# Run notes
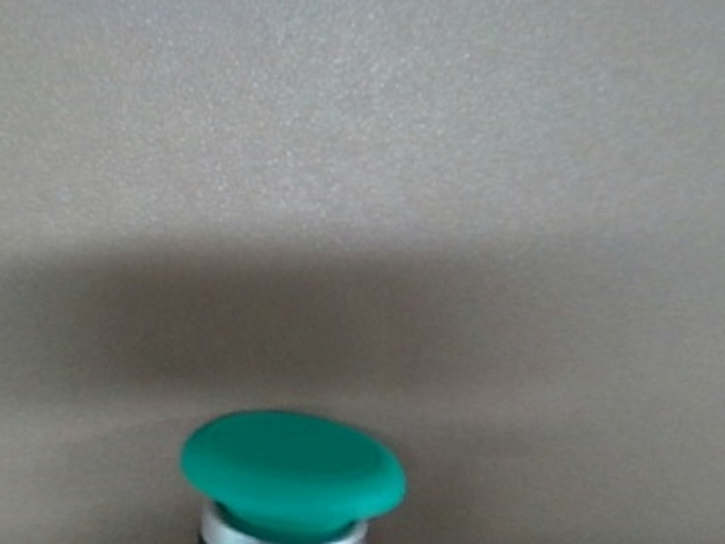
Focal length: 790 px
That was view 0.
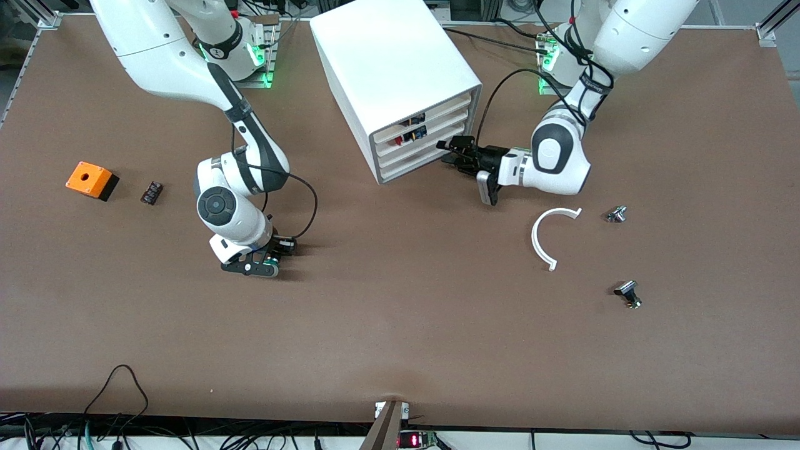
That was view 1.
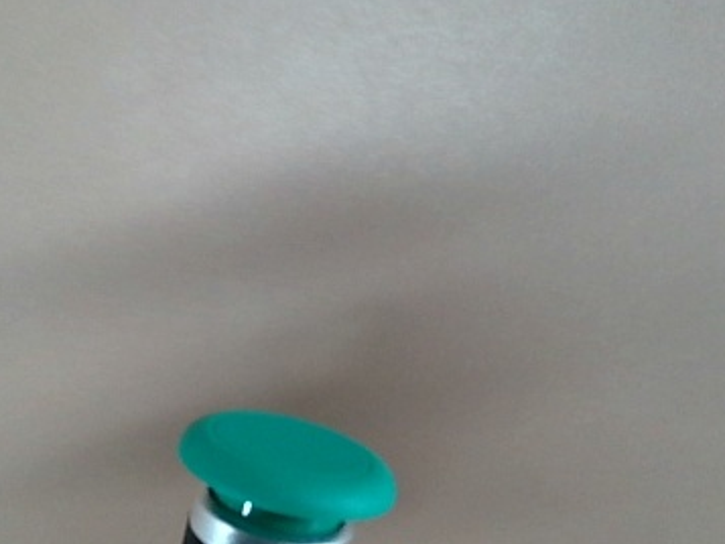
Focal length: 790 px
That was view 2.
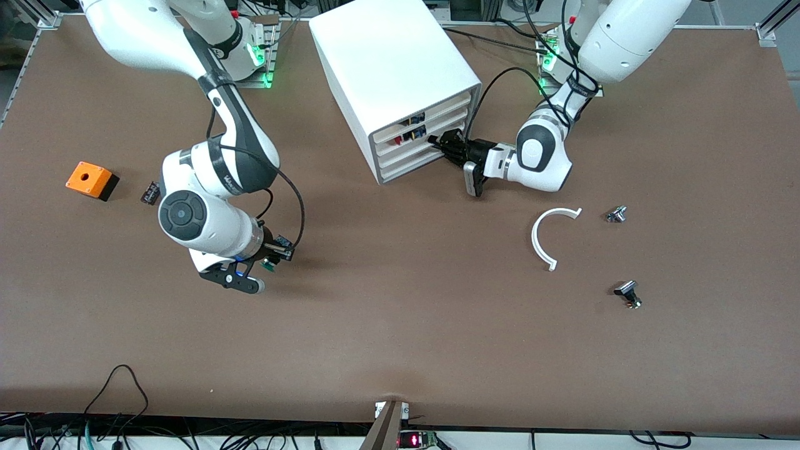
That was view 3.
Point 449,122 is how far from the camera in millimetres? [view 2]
The depth is 292 mm.
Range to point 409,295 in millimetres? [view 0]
153 mm.
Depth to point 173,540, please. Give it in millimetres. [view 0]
Roughly 151 mm.
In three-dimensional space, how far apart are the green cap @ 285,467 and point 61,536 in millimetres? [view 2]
About 222 mm.
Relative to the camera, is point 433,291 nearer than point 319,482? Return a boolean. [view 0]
False
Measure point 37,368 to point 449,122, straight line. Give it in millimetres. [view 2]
I'd say 183 mm.
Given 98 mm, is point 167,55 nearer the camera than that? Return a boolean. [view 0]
False
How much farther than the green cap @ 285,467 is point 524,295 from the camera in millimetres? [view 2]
The gap is 170 mm.
